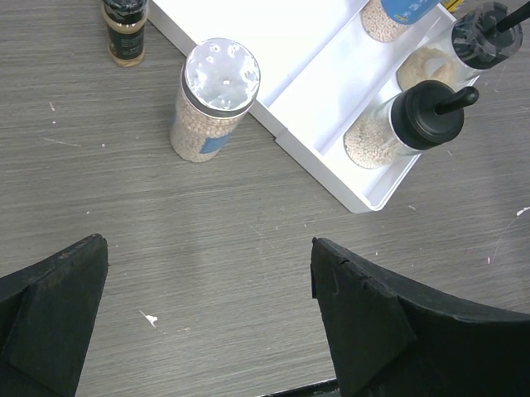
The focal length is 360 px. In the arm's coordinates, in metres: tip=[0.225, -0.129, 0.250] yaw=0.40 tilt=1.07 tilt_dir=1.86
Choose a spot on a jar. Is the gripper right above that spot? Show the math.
Jar: pixel (220, 74)
Going straight down, the gripper lands at: (166, 257)
Gap right in the picture ~ 0.023 m
Gap up in the picture ~ 0.126 m
Picture right, in the arm's axes = (cos(yaw), sin(yaw)) = (cos(0.40), sin(0.40)) = (0.921, 0.389)
Picture up, in the arm's axes = (-sin(yaw), cos(yaw)) = (-0.389, 0.921)
Move = gap right * picture right + gap up * picture up = 0.023 * (0.921, 0.389) + 0.126 * (-0.389, 0.921) = (-0.028, 0.125) m
New position = tip + move = (0.225, -0.129) + (-0.028, 0.125) = (0.197, -0.004) m
Distance to move = sqrt((-0.028)**2 + 0.125**2) = 0.128 m
Lined up (within 0.02 m)? 0.128 >= 0.02, so no
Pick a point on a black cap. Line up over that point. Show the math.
Black cap: pixel (427, 116)
Going straight down, the gripper lands at: (166, 257)
Gap right in the picture ~ 0.223 m
Gap up in the picture ~ 0.126 m
Picture right, in the arm's axes = (cos(yaw), sin(yaw)) = (cos(0.40), sin(0.40)) = (0.921, 0.389)
Picture up, in the arm's axes = (-sin(yaw), cos(yaw)) = (-0.389, 0.921)
Move = gap right * picture right + gap up * picture up = 0.223 * (0.921, 0.389) + 0.126 * (-0.389, 0.921) = (0.156, 0.203) m
New position = tip + move = (0.225, -0.129) + (0.156, 0.203) = (0.381, 0.074) m
Distance to move = sqrt(0.156**2 + 0.203**2) = 0.256 m
Lined up to begin with (within 0.02 m)? 0.256 >= 0.02, so no
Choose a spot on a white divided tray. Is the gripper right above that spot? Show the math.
White divided tray: pixel (327, 66)
Going straight down, the gripper lands at: (166, 257)
Gap right in the picture ~ 0.189 m
Gap up in the picture ~ 0.234 m
Picture right, in the arm's axes = (cos(yaw), sin(yaw)) = (cos(0.40), sin(0.40)) = (0.921, 0.389)
Picture up, in the arm's axes = (-sin(yaw), cos(yaw)) = (-0.389, 0.921)
Move = gap right * picture right + gap up * picture up = 0.189 * (0.921, 0.389) + 0.234 * (-0.389, 0.921) = (0.083, 0.289) m
New position = tip + move = (0.225, -0.129) + (0.083, 0.289) = (0.308, 0.160) m
Distance to move = sqrt(0.083**2 + 0.289**2) = 0.301 m
Lined up (within 0.02 m)? 0.301 >= 0.02, so no
